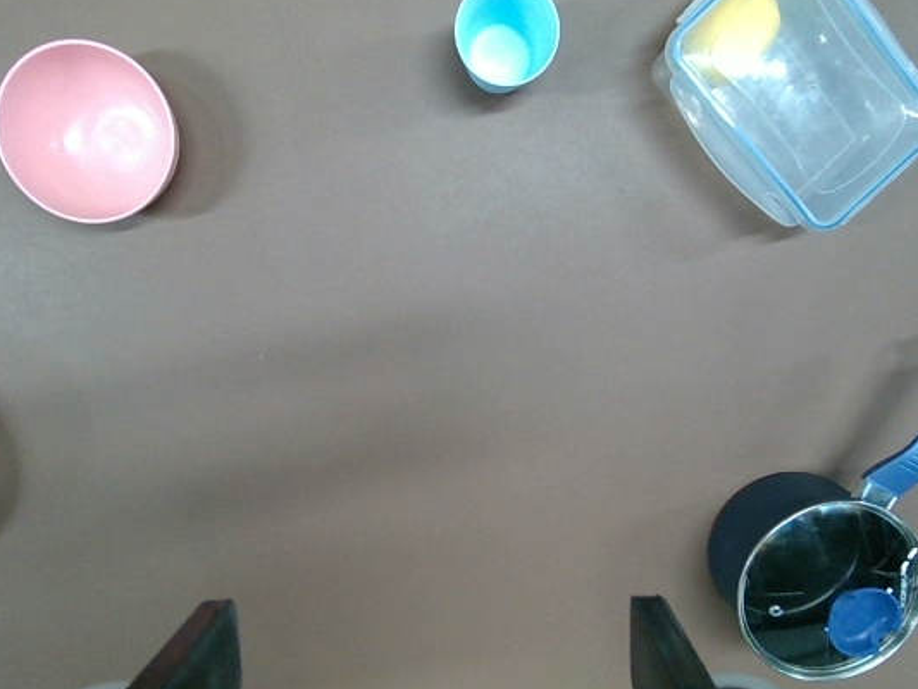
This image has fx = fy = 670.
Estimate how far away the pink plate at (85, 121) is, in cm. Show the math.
True span ≈ 13.7 cm
Edges: (24, 191), (145, 71)
Span in pixels = √((145 − 24)² + (191 − 71)²) = 170 px
Distance from the camera = focal length × true span ÷ span in pixels = 670 × 13.7 ÷ 170 = 54.0 cm
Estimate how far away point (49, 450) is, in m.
0.617
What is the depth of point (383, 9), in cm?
55.8
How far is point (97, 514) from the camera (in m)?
0.630
